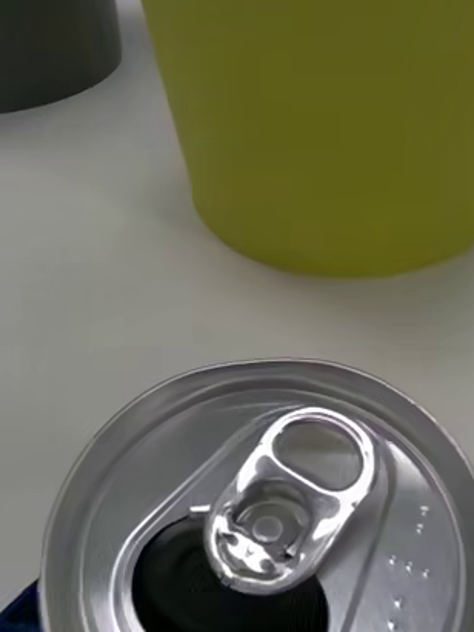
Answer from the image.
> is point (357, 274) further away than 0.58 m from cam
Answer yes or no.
No
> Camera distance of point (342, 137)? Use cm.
About 21.0 cm from the camera.
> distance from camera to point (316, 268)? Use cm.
25.8 cm from the camera.
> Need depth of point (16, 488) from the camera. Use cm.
Somewhere near 19.3 cm.
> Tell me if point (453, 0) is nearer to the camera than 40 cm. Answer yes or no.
Yes
